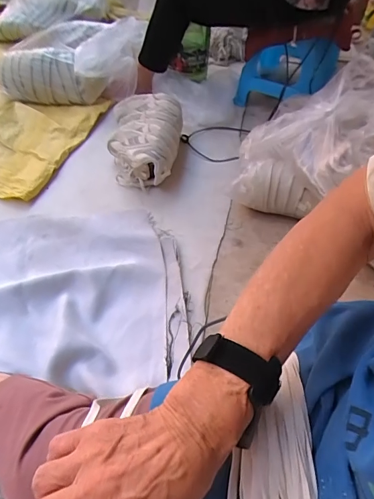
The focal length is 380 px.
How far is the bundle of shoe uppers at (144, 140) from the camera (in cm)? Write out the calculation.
Opposite edges: (143, 94), (143, 188)
Real size ≈ 28.1 cm
Size in the image = 188 − 94 = 94 px
Distance from the camera = focal length × real size ÷ size in the image = 380 × 28.1 ÷ 94 = 113.6 cm
